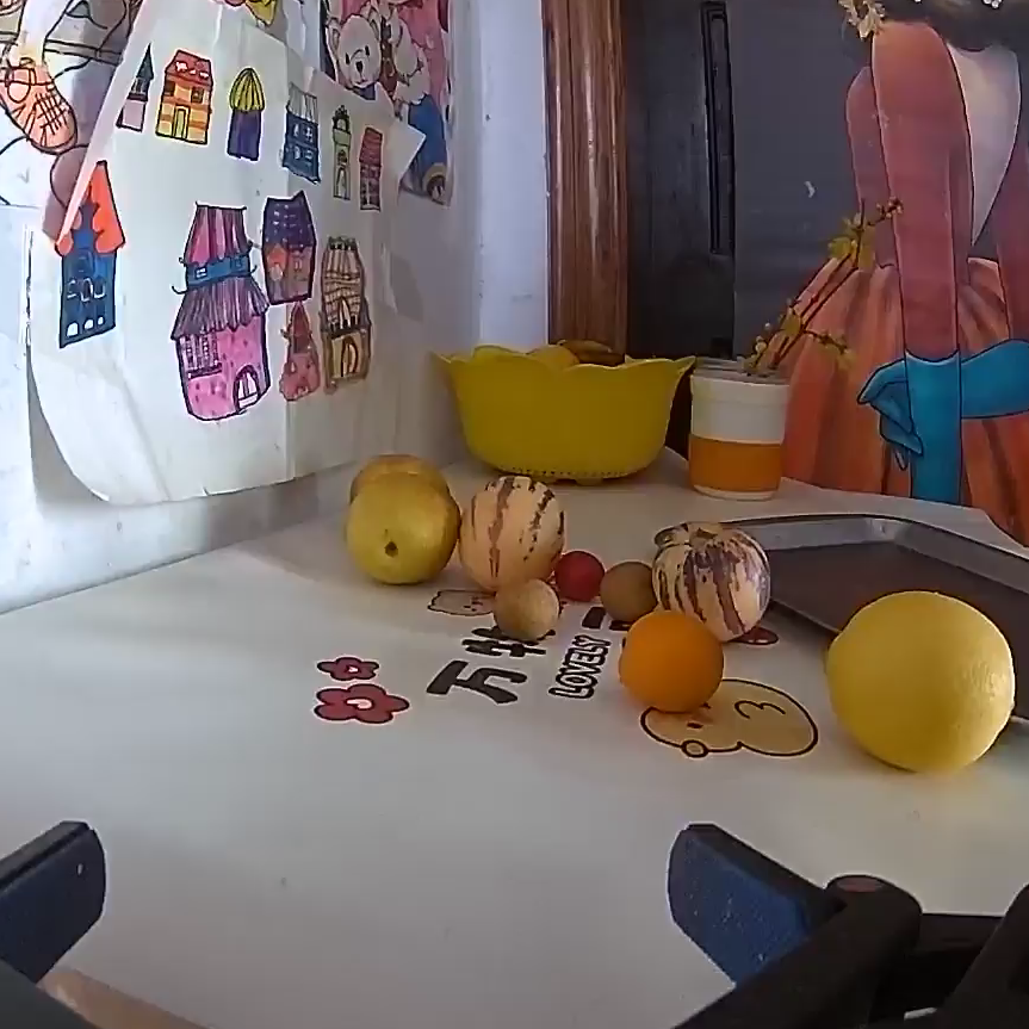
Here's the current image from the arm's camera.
When passing the lemon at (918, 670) over to the striped melon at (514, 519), does the object travel leftward in the photo?
Answer:
yes
If you set aside whichever of the lemon and the striped melon is farther from the camera, is the striped melon what remains?
Answer:
no
Suppose the lemon is pushed on its left side, camera view. Does it slide toward the striped melon?
Answer:
no
